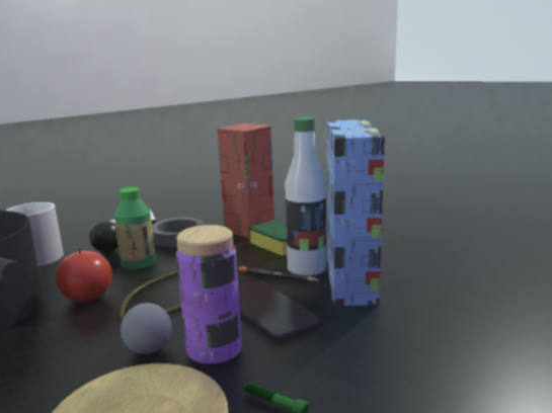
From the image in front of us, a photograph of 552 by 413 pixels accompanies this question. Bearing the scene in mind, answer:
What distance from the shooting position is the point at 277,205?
109.5 centimetres

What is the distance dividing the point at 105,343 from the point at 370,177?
1.228 feet

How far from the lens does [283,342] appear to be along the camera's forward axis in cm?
56.8

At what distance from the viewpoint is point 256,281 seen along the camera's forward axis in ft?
2.319

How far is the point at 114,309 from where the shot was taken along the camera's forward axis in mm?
657

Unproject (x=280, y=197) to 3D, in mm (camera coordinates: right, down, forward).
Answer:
(9, -20, 1157)

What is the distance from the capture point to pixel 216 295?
0.500 m

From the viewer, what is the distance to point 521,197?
1.088 m

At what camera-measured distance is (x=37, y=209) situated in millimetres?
856

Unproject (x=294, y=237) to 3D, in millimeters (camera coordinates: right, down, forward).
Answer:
(27, 46, 731)

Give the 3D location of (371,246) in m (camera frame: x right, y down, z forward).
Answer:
(0.120, 0.051, 0.622)

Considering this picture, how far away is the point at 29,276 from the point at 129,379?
0.259 metres

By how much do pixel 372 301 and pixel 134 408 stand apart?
0.327 m

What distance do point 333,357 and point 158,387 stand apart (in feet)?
0.621

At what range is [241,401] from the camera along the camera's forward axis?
0.471 meters

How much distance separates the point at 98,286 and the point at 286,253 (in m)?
0.305

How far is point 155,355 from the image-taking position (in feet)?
1.801
